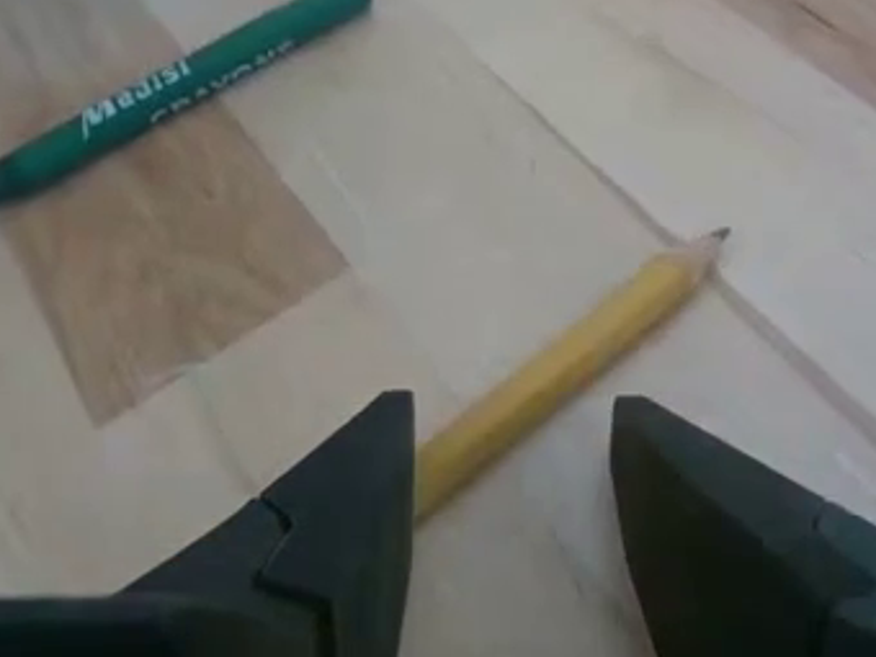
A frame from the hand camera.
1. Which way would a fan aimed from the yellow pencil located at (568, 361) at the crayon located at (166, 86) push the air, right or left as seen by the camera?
left
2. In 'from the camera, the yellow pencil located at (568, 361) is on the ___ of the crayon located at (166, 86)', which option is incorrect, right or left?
left
